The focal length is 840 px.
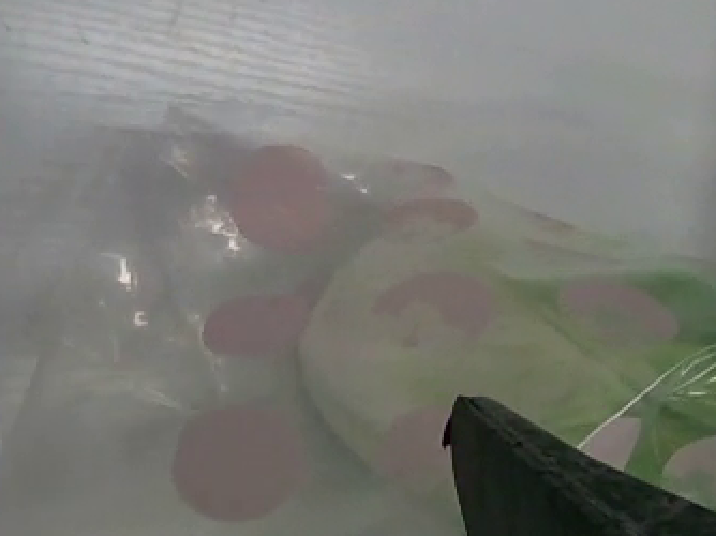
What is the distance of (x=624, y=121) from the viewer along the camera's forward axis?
354 millimetres

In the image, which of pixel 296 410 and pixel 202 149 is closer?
pixel 202 149

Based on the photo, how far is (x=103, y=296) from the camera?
0.775 feet

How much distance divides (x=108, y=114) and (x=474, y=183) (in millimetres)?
139

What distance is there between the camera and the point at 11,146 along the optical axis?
0.215 meters

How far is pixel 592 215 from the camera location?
13.91 inches

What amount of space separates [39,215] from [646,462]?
17.1 centimetres

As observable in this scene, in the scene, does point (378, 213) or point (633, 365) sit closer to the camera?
point (633, 365)

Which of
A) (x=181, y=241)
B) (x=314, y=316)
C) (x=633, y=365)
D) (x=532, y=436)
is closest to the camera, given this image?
(x=532, y=436)

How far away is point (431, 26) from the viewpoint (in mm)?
289

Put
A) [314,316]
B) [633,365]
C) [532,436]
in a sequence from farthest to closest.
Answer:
[314,316]
[633,365]
[532,436]

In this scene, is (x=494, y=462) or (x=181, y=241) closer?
(x=494, y=462)

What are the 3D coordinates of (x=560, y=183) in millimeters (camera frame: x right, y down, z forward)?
(77, -32, 339)

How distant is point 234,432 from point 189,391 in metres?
0.022

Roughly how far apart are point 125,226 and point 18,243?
3.1 centimetres

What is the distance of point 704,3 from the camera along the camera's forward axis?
36.7cm

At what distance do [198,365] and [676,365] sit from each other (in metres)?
0.134

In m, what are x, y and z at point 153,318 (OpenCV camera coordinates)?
(-0.061, 0.015, 0.245)

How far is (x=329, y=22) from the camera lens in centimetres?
26.5

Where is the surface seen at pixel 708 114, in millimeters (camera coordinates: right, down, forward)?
(149, -65, 384)

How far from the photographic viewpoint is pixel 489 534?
0.424ft

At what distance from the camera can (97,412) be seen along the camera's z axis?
23.9 centimetres

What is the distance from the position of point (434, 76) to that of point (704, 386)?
0.438 ft
